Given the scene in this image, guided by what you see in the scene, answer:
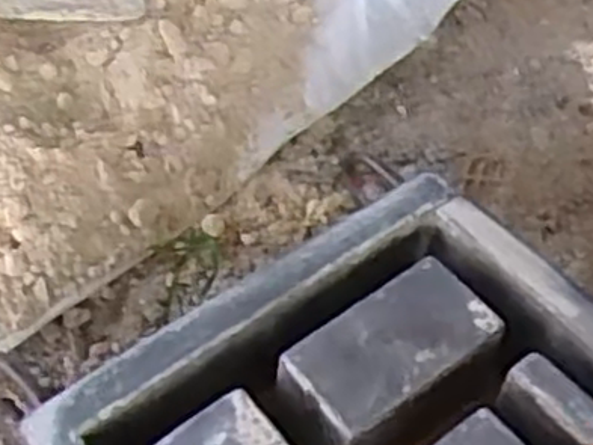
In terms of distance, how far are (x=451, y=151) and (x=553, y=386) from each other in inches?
10.99

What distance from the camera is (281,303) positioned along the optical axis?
17.67 inches

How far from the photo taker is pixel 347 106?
69.5cm

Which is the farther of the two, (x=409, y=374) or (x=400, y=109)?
(x=400, y=109)

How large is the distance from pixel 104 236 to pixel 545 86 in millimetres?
359

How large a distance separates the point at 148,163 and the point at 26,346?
0.465 ft

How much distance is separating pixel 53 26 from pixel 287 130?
178 millimetres

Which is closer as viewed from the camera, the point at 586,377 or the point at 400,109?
the point at 586,377

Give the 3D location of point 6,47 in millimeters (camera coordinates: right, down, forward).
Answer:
(-200, -121, 654)

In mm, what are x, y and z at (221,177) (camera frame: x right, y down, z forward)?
(-49, -29, 630)

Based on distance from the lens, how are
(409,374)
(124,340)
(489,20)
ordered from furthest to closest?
(489,20) > (124,340) > (409,374)

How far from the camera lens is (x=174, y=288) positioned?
583 millimetres

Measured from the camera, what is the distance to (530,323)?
0.474 m

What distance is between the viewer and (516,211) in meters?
0.658

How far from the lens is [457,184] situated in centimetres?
67.0

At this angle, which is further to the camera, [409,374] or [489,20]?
[489,20]

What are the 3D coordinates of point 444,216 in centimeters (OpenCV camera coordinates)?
(7.3, -0.3, 48.8)

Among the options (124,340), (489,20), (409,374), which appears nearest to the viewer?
(409,374)

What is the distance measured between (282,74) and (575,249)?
230 millimetres

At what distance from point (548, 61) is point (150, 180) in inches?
13.26

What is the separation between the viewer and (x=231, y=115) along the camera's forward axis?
65.2cm

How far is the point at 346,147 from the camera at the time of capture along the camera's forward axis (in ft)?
2.204

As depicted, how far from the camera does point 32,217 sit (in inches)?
22.38
